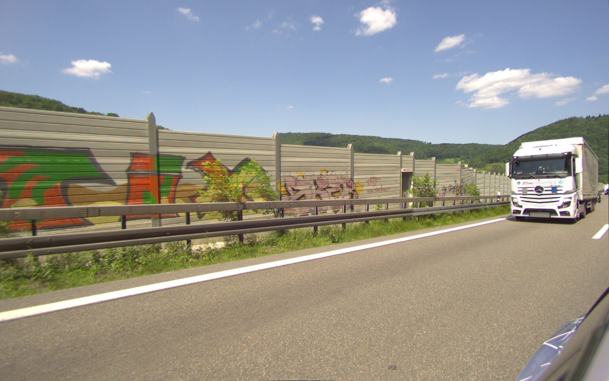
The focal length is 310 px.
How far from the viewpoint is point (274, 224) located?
26.8ft

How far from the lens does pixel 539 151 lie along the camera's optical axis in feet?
49.4

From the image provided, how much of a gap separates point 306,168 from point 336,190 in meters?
1.89

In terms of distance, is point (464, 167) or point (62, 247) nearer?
point (62, 247)

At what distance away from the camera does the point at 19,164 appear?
20.9 ft

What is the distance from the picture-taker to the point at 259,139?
10.2m

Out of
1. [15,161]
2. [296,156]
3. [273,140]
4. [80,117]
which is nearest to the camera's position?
[15,161]

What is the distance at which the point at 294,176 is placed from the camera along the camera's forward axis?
1125cm

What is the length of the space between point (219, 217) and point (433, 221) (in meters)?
9.38

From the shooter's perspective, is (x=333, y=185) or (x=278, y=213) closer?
(x=278, y=213)

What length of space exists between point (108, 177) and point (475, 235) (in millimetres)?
10539

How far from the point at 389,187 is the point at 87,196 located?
12334 mm

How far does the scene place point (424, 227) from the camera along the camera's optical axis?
1243 cm

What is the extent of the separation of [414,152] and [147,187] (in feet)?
44.5

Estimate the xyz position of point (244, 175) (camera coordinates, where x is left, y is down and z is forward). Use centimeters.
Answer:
(155, -30, 869)

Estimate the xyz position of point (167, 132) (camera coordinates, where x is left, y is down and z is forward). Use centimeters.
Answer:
(348, -138, 825)

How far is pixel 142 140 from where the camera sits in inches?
310

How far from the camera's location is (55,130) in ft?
22.1

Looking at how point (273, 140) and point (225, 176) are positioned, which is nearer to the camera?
point (225, 176)

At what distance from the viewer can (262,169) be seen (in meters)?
8.85

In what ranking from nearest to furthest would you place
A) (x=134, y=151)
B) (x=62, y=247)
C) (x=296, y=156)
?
(x=62, y=247), (x=134, y=151), (x=296, y=156)

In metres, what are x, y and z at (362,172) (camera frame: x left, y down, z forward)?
(-2.76, -0.62, 13.94)

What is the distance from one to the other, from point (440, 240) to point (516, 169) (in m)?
10.6
